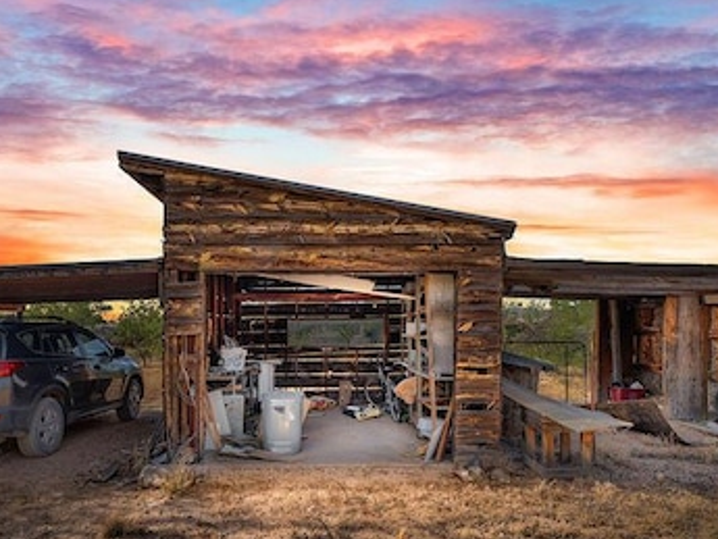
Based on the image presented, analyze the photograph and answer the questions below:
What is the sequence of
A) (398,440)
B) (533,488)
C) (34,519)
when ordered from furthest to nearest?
(398,440), (533,488), (34,519)

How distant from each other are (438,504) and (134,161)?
6.03 m

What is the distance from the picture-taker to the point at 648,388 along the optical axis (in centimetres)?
1631

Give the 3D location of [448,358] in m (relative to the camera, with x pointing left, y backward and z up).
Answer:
(-1.32, -10.09, -1.35)

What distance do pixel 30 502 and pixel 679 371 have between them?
499 inches

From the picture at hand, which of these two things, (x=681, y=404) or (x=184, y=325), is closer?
(x=184, y=325)

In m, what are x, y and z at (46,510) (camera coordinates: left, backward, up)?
(3.50, -7.17, -2.70)

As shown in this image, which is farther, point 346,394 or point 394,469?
point 346,394

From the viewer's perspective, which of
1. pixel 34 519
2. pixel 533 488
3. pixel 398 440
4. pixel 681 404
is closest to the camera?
pixel 34 519

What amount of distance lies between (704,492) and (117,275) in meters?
8.67

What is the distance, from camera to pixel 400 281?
16.0m

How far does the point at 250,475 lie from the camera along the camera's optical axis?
28.7ft

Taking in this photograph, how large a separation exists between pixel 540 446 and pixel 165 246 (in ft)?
20.5

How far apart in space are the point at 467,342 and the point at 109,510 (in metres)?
5.32

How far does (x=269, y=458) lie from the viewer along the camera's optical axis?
9554 millimetres

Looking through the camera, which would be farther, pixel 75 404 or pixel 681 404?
pixel 681 404

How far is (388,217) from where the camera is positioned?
969 cm

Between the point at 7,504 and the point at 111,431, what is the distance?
4394 mm

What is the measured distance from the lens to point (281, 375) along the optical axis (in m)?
16.5

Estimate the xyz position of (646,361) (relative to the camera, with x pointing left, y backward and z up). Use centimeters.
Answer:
(-696, -1667, -227)

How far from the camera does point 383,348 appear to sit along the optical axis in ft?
55.1

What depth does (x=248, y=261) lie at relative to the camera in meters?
9.50

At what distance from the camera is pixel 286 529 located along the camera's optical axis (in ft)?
21.9
